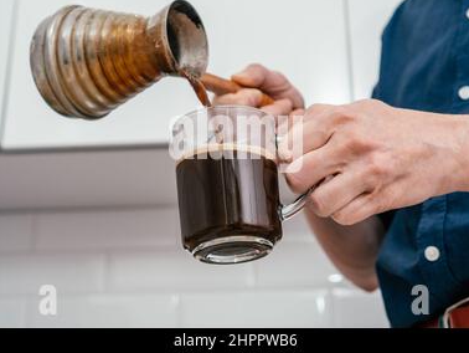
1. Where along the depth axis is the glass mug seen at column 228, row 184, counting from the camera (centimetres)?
82.7 centimetres.
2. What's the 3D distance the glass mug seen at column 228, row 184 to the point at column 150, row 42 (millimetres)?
147 millimetres.
